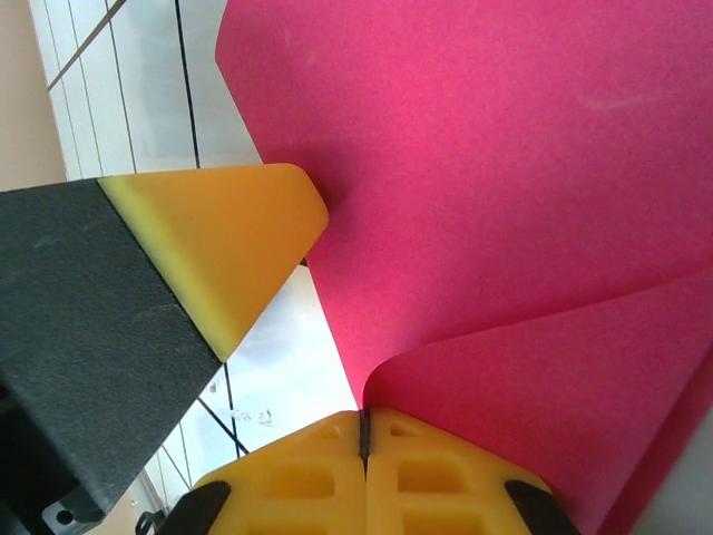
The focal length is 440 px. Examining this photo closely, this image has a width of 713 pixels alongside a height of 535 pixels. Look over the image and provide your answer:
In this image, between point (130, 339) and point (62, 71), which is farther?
point (62, 71)

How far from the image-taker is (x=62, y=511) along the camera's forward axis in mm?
81

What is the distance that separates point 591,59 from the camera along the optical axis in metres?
0.06

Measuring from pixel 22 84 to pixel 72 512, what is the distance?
547 millimetres

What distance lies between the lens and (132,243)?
0.07 m

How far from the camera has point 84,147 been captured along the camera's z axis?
0.36m

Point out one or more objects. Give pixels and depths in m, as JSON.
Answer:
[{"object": "counter", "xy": [267, 357], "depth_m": 0.157}]

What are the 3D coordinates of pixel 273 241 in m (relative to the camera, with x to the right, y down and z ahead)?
(-0.016, -0.006, 0.085)

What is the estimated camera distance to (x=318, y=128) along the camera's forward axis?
0.335ft

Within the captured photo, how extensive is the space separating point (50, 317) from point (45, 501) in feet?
0.13

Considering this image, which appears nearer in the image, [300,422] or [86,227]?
[86,227]

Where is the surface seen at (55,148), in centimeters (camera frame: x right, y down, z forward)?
(-33.8, -13.8, 48.9)

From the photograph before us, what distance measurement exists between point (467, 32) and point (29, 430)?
0.10 meters

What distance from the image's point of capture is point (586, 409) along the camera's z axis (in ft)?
0.21

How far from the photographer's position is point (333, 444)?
0.247 feet

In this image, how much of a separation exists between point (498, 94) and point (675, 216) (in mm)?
30

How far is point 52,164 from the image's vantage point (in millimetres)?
490
